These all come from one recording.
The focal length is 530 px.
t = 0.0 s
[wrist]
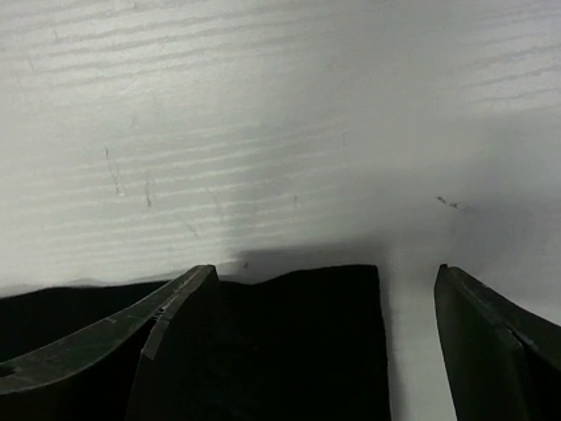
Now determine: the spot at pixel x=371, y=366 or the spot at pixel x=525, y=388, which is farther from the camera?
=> spot at pixel x=371, y=366
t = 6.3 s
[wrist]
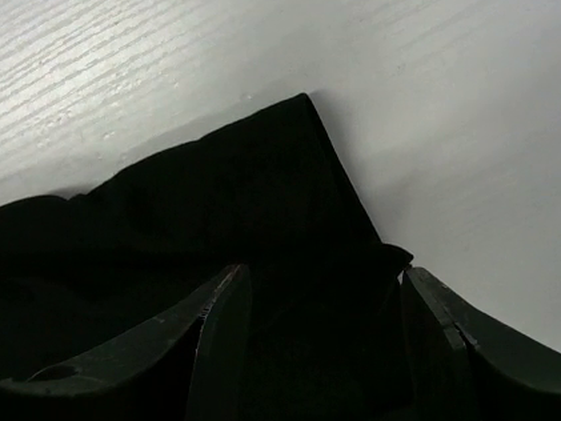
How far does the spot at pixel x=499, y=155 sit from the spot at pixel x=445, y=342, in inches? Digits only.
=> 4.4
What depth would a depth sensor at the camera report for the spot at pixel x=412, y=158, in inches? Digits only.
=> 7.4
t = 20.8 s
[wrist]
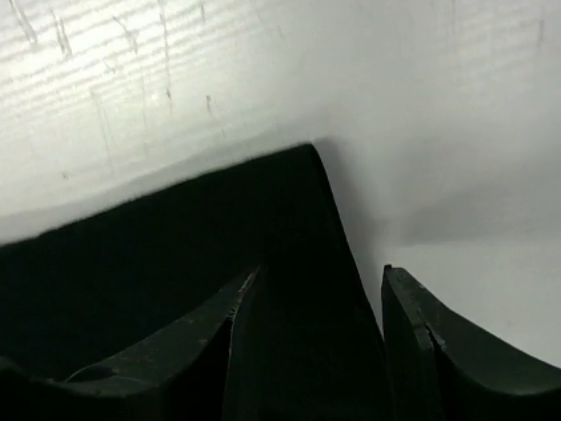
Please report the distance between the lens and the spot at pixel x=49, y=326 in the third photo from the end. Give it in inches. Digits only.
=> 7.2
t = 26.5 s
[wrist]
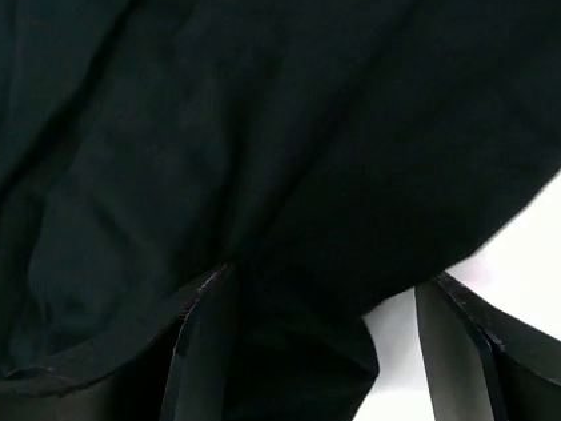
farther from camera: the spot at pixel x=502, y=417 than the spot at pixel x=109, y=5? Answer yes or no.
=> no
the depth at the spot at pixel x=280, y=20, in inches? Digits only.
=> 5.2
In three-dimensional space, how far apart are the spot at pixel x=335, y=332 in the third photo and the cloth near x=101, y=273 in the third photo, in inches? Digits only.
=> 3.2
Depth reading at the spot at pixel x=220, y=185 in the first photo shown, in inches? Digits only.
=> 6.2
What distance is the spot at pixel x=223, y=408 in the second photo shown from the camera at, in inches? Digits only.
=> 4.5
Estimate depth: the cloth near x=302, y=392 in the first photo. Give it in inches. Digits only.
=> 6.6
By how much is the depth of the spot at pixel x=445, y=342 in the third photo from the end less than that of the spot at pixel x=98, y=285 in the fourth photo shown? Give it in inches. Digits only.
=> 2.5
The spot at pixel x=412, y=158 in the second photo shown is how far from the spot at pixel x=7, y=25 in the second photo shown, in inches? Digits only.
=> 5.9
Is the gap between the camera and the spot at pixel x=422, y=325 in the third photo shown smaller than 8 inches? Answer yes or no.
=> yes
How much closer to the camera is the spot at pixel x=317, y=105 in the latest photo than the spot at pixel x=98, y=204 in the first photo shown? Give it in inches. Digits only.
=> 1.4
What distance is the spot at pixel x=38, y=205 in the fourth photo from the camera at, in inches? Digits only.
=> 6.4
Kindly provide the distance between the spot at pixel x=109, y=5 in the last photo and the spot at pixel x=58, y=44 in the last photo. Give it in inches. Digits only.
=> 0.8
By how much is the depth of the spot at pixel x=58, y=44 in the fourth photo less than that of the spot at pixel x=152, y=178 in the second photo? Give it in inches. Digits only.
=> 1.5
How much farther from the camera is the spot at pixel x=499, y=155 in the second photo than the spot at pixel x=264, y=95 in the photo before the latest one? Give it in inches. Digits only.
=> 1.1
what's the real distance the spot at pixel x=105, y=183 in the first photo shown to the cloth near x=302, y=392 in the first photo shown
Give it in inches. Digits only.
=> 3.5
